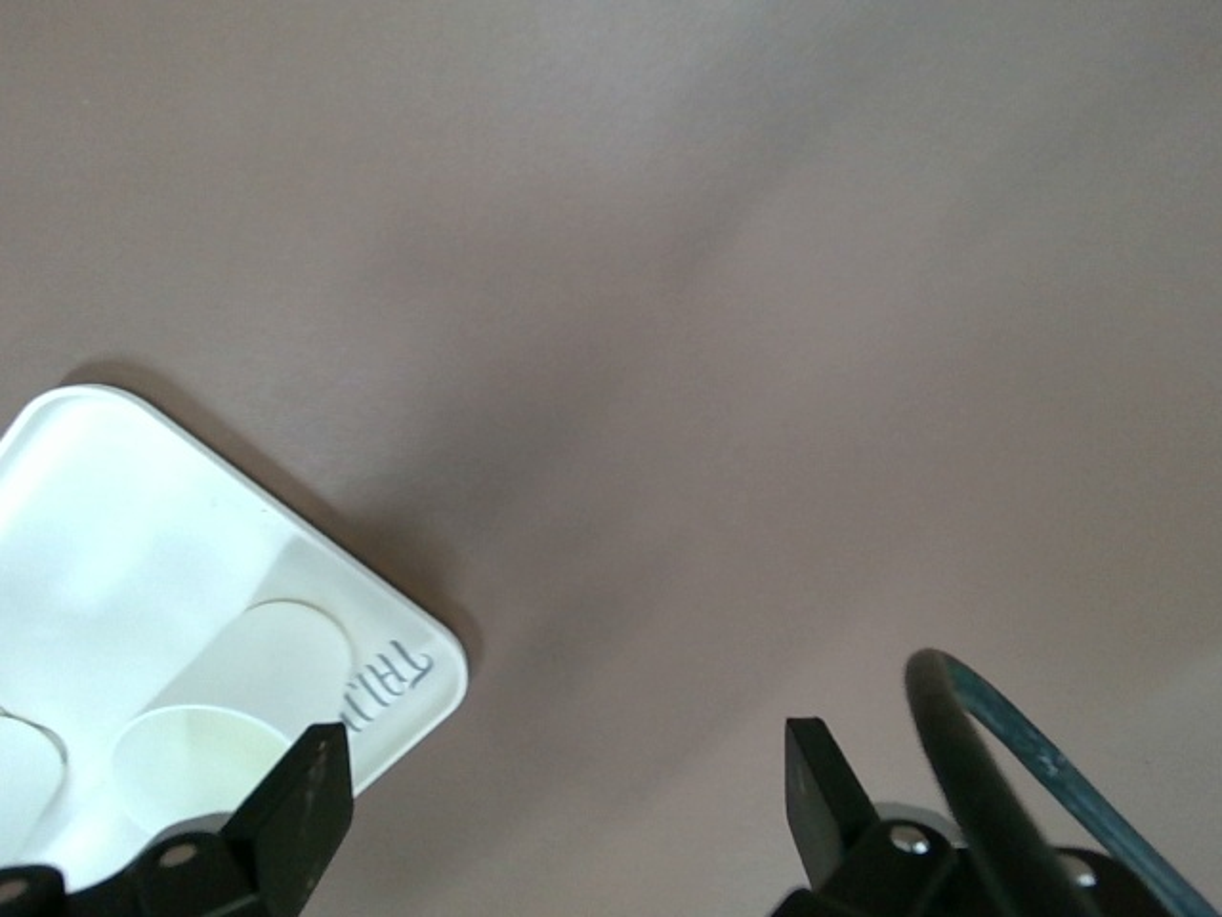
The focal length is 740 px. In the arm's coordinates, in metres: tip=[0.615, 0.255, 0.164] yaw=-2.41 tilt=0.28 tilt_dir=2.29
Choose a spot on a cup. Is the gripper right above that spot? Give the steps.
Cup: at (210, 736)
Spot straight below the gripper: (587, 450)
Error right in the picture ≈ -0.161 m
Error up in the picture ≈ -0.108 m
Picture right, in the arm's axes = (cos(yaw), sin(yaw)) = (cos(-2.41), sin(-2.41)) = (-0.744, -0.668)
Picture up, in the arm's axes = (-sin(yaw), cos(yaw)) = (0.668, -0.744)
Move = error right × picture right + error up × picture up = -0.161 × (-0.744, -0.668) + (-0.108) × (0.668, -0.744) = (0.048, 0.188) m
Target = tip + move = (0.615, 0.255) + (0.048, 0.188) = (0.663, 0.443) m
Distance to move = √(0.048² + 0.188²) = 0.194 m
Lined up (within 0.02 m)? 0.194 ≥ 0.02, so no
